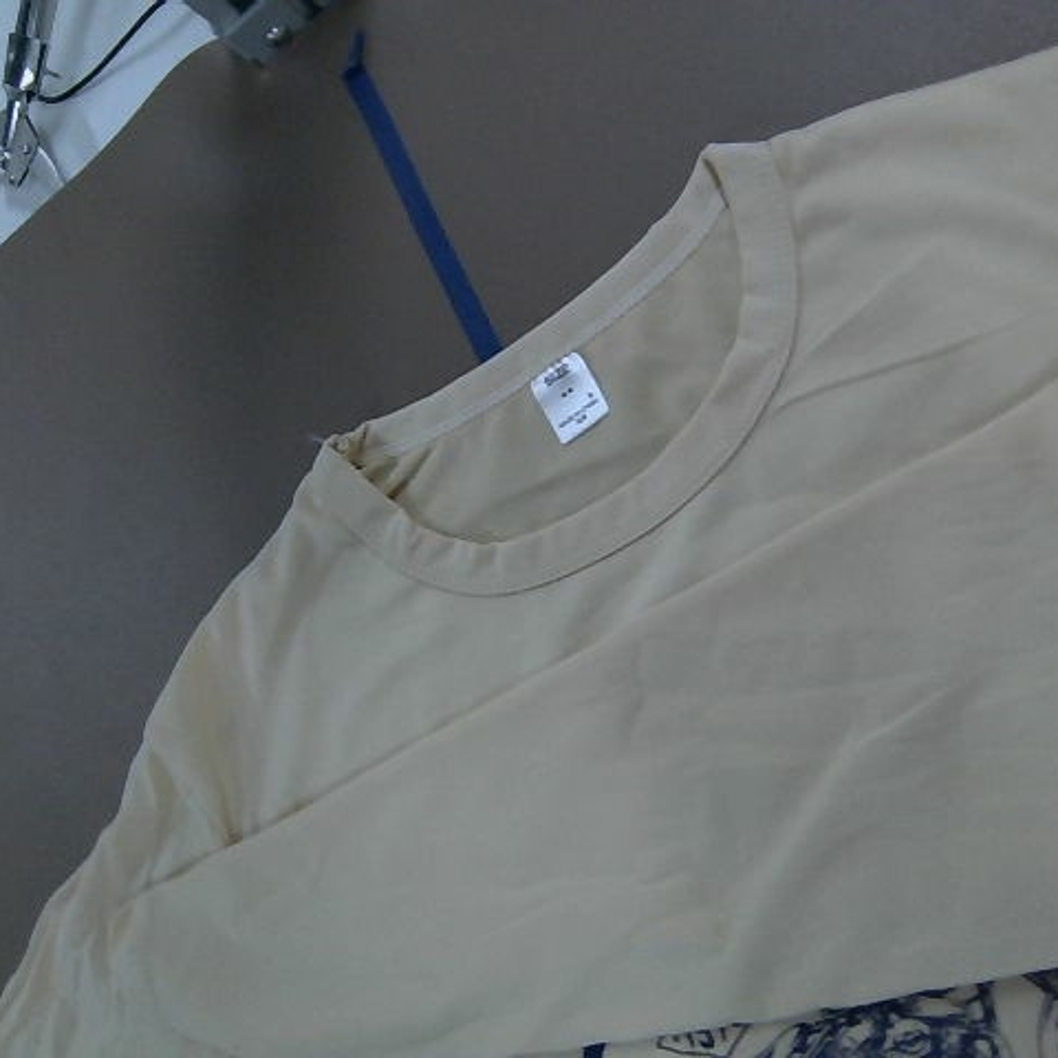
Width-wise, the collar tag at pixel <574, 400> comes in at 2.1 cm.
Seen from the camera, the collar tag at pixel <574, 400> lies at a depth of 34.3 cm.
